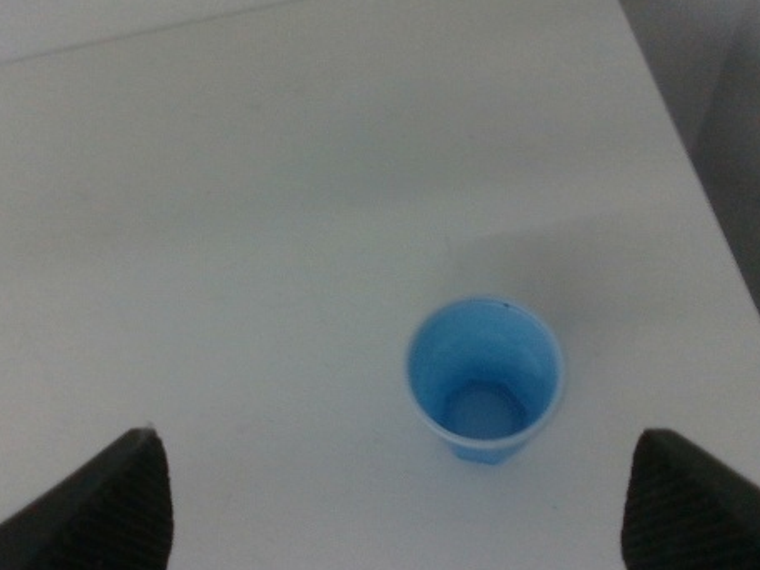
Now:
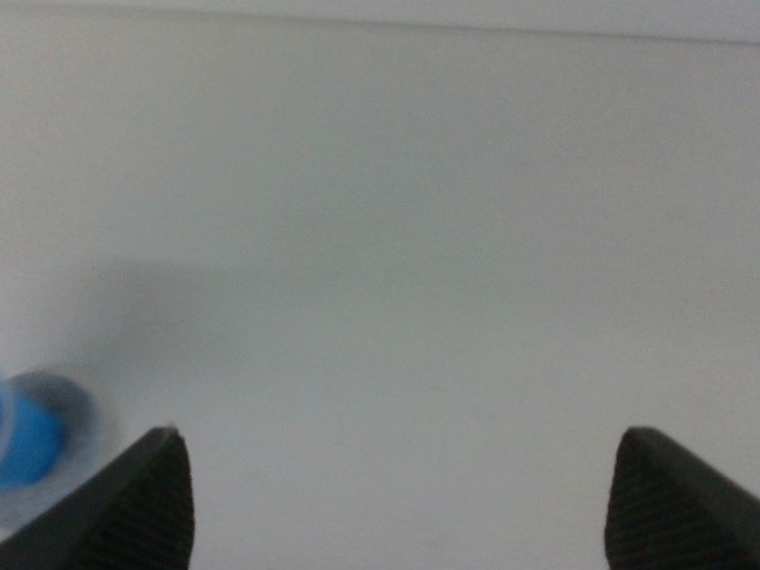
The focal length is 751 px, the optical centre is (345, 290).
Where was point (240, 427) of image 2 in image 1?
[33, 385]
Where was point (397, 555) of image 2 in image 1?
[190, 444]
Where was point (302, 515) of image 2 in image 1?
[99, 439]
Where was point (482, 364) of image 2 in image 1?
[240, 270]
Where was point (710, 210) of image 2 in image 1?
[401, 108]
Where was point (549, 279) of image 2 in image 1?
[284, 192]
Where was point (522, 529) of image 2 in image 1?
[296, 386]
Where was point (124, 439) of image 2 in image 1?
out of view
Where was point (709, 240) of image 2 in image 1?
[405, 129]
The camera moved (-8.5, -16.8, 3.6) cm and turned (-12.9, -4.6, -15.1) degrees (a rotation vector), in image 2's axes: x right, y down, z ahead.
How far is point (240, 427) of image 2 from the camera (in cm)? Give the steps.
Match in image 1: (33, 385)
Lens distortion: small
Without the rotation = (33, 385) rotated by (12.9, 4.6, 15.1) degrees = (107, 142)
Parallax in y = 142 - 427 = -285 px
Pixels from centre = 142 - 290 = -148 px
Depth = (focal length · move down - pixels from centre · move ahead) / parallax = (751 · (-16.8) - (-148) · 3.6) / (-285) = (-12616.8 - (-532.8)) / (-285) = -12084 / (-285) = 42.4 cm
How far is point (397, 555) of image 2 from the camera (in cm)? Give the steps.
Match in image 1: (190, 444)
Lens distortion: small
Without the rotation = (190, 444) rotated by (12.9, 4.6, 15.1) degrees = (242, 237)
Parallax in y = 237 - 555 = -318 px
Pixels from centre = 237 - 290 = -53 px
Depth = (focal length · move down - pixels from centre · move ahead) / parallax = (751 · (-16.8) - (-53) · 3.6) / (-318) = (-12616.8 - (-190.8)) / (-318) = -12426 / (-318) = 39.1 cm
